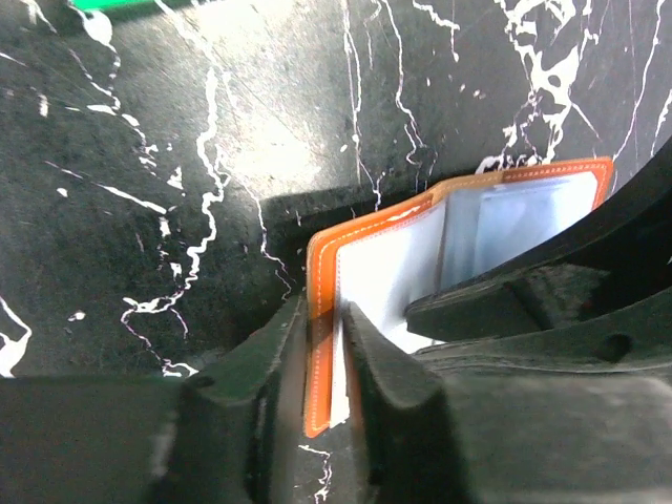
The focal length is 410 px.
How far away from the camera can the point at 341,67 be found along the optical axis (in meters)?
0.129

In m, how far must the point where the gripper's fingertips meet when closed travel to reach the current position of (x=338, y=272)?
0.019

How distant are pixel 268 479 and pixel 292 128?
10.0 cm

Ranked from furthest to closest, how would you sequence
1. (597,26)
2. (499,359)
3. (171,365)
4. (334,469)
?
1. (334,469)
2. (597,26)
3. (171,365)
4. (499,359)

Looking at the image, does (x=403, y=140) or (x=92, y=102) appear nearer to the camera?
(x=92, y=102)

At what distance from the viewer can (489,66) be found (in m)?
0.154

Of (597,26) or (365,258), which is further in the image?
(597,26)

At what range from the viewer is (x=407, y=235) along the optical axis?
6.18 inches

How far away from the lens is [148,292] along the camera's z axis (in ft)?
0.433

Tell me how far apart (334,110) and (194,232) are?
6.0 cm

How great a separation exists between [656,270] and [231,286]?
0.142 metres

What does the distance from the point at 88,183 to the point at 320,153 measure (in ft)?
0.230

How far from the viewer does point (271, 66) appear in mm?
120

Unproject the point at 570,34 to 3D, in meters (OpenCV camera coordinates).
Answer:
(0.098, -0.090, 0.165)

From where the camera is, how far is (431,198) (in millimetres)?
160

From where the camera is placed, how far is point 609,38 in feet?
0.576

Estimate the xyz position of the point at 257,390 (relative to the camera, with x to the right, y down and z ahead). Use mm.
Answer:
(-12, 22, 67)

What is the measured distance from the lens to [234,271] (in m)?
0.143

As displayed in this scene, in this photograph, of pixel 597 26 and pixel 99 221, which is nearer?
pixel 99 221

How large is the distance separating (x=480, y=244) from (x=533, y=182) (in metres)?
0.037

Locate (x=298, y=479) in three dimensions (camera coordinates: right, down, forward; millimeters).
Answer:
(-15, 114, 208)

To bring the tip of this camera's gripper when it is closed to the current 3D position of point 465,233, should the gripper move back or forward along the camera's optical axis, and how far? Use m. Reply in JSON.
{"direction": "forward", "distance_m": 0.026}

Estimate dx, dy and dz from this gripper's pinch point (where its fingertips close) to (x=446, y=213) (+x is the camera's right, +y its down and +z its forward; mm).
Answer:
(50, -36, 20)

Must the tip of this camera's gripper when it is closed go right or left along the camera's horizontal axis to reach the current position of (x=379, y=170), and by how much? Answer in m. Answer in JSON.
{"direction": "right", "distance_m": 0.021}

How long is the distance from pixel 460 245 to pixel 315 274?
0.078 metres

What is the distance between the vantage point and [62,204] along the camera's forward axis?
111 millimetres

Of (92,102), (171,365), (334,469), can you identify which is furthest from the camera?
(334,469)
